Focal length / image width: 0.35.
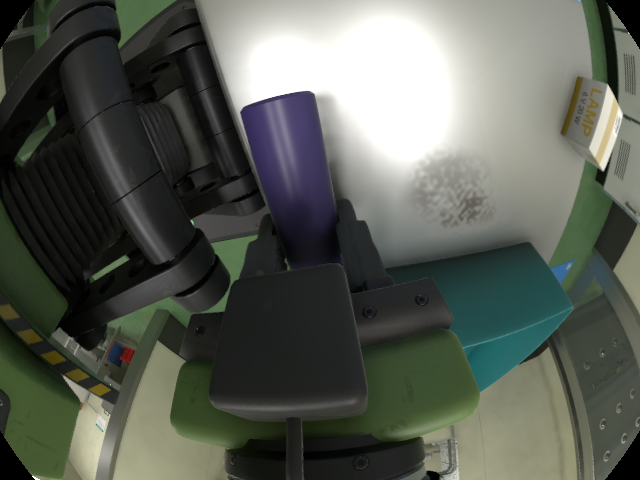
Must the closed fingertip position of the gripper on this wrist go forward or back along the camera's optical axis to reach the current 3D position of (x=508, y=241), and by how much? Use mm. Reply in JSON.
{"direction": "forward", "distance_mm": 29}

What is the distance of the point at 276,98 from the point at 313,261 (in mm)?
92

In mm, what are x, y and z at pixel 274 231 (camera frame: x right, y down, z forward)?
(-28, -5, 135)

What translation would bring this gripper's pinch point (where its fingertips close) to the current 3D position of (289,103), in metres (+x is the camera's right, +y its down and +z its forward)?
(-0.006, -0.048, -0.071)

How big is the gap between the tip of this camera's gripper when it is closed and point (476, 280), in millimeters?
161

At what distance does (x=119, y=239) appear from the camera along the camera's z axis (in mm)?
215

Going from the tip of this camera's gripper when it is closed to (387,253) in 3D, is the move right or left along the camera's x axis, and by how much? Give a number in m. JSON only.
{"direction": "right", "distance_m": 0.073}

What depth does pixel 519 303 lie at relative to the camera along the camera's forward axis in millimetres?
135

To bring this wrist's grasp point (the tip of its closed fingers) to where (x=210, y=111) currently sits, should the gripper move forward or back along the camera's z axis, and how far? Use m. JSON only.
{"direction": "forward", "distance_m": 0.028}

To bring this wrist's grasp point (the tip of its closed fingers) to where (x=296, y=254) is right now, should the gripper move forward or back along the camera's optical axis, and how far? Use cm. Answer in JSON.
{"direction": "back", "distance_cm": 2.4}

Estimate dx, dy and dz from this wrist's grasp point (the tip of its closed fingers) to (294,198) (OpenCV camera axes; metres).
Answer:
(-0.005, -0.009, -0.046)

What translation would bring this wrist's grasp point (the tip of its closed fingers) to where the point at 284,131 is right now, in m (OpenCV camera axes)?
(-0.008, -0.037, -0.065)

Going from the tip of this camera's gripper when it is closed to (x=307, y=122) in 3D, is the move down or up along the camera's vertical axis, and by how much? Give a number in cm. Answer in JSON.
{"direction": "up", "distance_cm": 4.3}

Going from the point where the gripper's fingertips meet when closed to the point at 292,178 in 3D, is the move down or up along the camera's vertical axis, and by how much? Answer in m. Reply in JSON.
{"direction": "up", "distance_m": 0.018}

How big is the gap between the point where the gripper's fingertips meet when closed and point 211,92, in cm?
17.3

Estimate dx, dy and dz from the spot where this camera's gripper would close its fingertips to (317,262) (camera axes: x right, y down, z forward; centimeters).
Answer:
(0.6, 2.6, -2.2)

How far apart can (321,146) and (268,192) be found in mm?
37

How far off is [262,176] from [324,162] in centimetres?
3.3

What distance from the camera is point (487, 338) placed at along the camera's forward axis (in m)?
0.13

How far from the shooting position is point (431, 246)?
19.9cm
